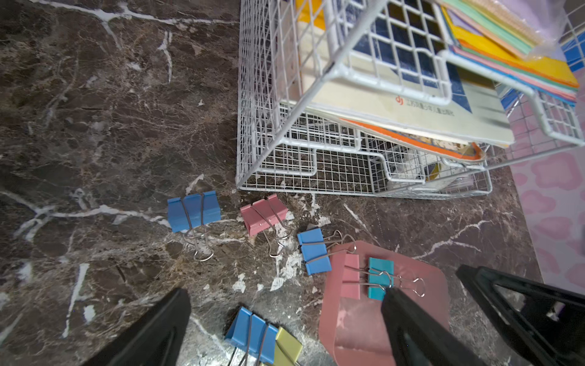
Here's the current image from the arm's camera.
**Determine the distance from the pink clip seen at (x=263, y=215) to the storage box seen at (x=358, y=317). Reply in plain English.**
The distance separating the pink clip seen at (x=263, y=215) and the storage box seen at (x=358, y=317) is roughly 18.7 centimetres.

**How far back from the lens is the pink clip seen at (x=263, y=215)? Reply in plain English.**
From where the picture was taken, the pink clip seen at (x=263, y=215) is about 23.6 centimetres away.

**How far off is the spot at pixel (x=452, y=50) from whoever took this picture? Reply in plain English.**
The spot at pixel (x=452, y=50) is at a depth of 10.2 centimetres.

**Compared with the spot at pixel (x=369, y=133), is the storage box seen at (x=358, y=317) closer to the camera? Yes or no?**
No

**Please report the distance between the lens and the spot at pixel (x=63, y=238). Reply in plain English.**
The distance between the lens and the spot at pixel (x=63, y=238) is 18.7 centimetres.

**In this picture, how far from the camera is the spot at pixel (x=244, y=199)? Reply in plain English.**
Looking through the camera, the spot at pixel (x=244, y=199) is about 25.7 centimetres away.

